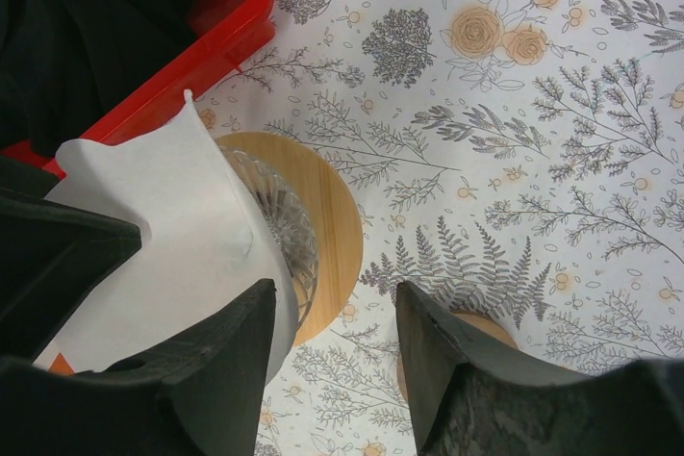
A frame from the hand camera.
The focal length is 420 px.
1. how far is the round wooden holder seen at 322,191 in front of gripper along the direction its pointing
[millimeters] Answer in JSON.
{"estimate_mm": 73}
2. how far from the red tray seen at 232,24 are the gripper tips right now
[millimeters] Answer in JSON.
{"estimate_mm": 218}
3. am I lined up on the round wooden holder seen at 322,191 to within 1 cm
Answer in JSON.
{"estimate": false}
